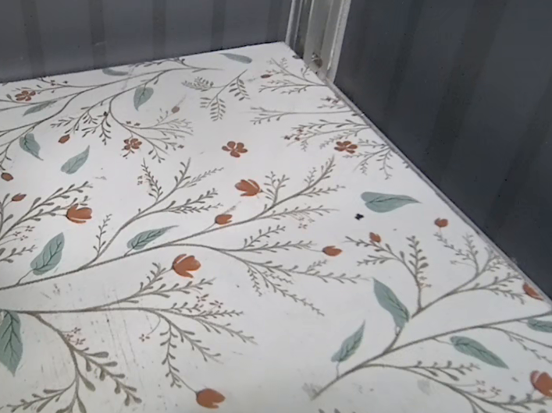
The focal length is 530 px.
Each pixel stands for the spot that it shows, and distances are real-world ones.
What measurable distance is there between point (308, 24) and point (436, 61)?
0.144 m

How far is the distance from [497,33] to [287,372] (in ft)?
0.784

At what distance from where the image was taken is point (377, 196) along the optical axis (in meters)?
0.344

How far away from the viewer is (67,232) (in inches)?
11.13

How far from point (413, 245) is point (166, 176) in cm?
14.7

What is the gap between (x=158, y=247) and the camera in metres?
0.286

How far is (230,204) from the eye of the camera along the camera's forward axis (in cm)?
32.1

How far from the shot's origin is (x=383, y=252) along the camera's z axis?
30.8 centimetres

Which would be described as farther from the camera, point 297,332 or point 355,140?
point 355,140

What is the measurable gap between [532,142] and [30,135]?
31.6 centimetres

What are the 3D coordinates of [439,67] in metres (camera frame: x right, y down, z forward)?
(0.106, -0.090, 0.408)

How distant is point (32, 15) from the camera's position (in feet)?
1.332

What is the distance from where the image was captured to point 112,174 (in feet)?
1.067

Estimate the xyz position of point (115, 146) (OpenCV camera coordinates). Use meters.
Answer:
(-0.111, -0.039, 0.348)

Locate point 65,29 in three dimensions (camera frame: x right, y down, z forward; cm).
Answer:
(-18.1, -14.4, 42.6)

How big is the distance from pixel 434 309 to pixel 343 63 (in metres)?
0.286

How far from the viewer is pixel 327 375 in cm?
24.5

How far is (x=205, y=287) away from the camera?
0.270 metres

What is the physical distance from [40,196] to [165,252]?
9.0 centimetres
